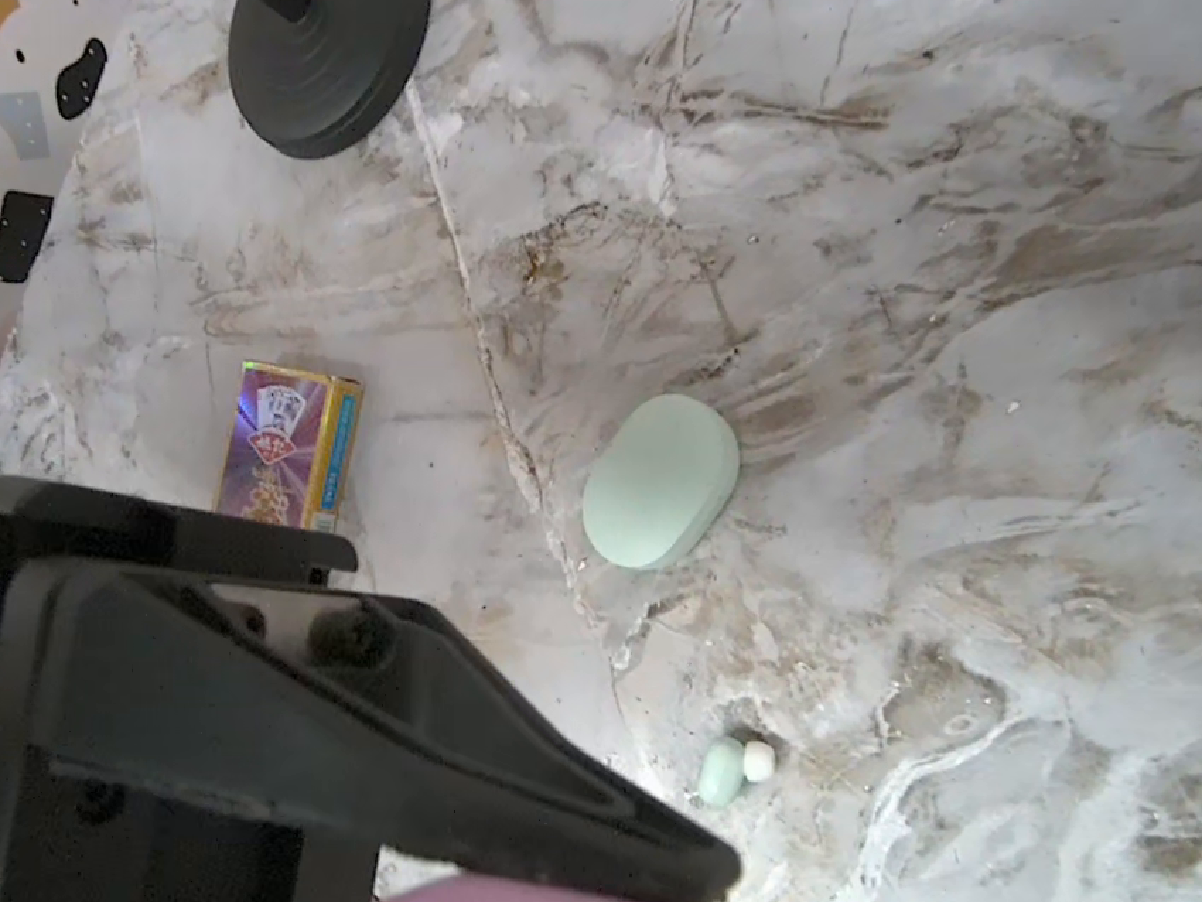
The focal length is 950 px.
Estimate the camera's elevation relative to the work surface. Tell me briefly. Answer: The camera is 31.7 centimetres above the work surface.
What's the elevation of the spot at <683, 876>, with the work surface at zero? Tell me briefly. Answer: The spot at <683, 876> is 22.3 centimetres above the work surface.
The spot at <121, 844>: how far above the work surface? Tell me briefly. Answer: The spot at <121, 844> is 23.8 centimetres above the work surface.
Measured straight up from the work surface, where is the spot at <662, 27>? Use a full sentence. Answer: Measured up from the work surface, the spot at <662, 27> is at 0.0 centimetres.
